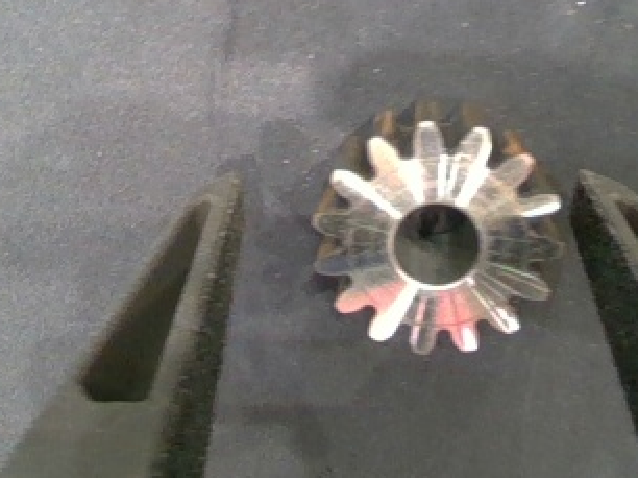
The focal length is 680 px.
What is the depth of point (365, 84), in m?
0.128
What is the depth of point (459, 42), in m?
0.124
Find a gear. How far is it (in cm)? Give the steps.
Location: (440, 251)
Edge pixels: (313, 224), (555, 252)
Size in pixels = √((555 - 313)² + (252 - 224)²) = 244 px
Actual size ≈ 4.4 cm
Depth = focal length · actual size / size in pixels = 680 · 4.4 / 244 = 12.3 cm
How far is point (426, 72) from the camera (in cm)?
12.6
